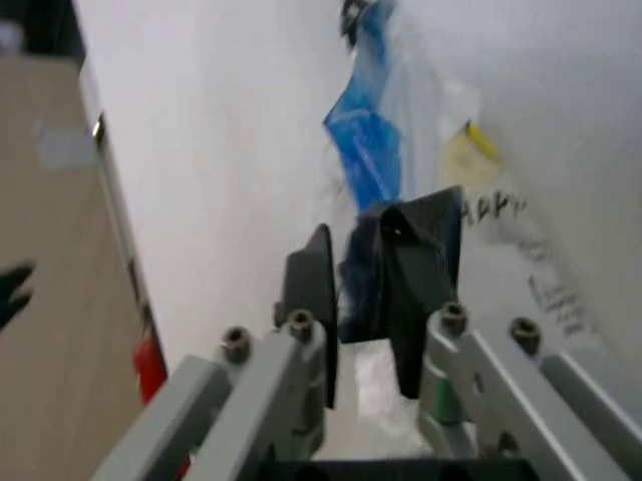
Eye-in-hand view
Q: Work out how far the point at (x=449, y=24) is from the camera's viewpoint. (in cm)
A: Roughly 35.7 centimeters
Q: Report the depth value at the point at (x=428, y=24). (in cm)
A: Roughly 37.0 centimeters
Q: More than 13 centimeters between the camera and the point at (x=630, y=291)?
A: Yep
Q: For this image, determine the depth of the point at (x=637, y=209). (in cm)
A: Roughly 28.5 centimeters
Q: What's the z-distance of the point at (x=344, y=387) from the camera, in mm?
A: Roughly 518 millimeters
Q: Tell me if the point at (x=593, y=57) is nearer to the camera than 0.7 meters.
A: Yep
